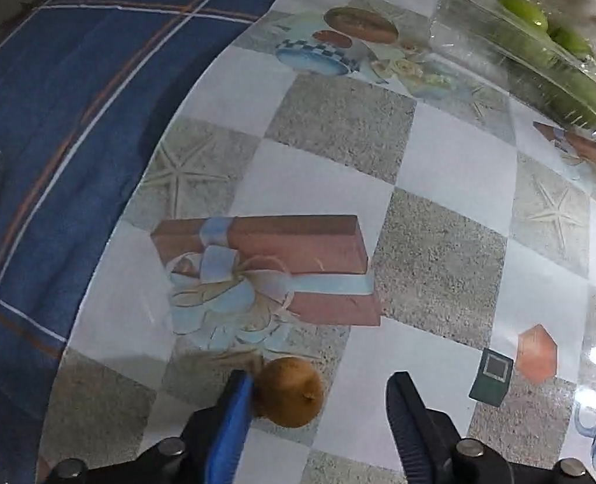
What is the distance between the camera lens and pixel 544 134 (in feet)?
0.651

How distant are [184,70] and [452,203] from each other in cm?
17.0

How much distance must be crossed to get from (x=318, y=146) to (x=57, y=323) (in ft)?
0.492

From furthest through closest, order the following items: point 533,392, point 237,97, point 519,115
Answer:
point 519,115, point 237,97, point 533,392

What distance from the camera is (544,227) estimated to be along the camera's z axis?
6.67 inches

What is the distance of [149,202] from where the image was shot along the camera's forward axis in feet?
0.519

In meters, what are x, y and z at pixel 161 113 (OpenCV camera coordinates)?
(-0.075, -0.072, 0.179)

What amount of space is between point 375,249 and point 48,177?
0.584ft

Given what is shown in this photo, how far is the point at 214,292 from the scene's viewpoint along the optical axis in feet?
0.478

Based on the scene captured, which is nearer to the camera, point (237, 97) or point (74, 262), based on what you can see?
point (74, 262)

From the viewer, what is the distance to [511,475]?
0.175 feet

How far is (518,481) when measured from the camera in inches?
2.21

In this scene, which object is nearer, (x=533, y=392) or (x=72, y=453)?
(x=72, y=453)

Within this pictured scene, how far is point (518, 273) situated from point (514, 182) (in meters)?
0.055

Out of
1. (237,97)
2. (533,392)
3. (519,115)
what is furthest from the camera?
(519,115)

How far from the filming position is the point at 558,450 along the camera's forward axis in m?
0.126

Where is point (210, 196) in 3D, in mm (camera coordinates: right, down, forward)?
(-40, -21, 160)

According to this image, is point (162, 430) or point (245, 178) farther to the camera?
point (245, 178)

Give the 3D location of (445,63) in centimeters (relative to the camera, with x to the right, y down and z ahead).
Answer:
(10.0, -12.7, 21.3)

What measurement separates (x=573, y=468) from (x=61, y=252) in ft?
0.685

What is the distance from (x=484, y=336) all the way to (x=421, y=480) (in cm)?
9.9

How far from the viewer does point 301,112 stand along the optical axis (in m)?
0.178

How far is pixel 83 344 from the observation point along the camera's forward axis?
133mm
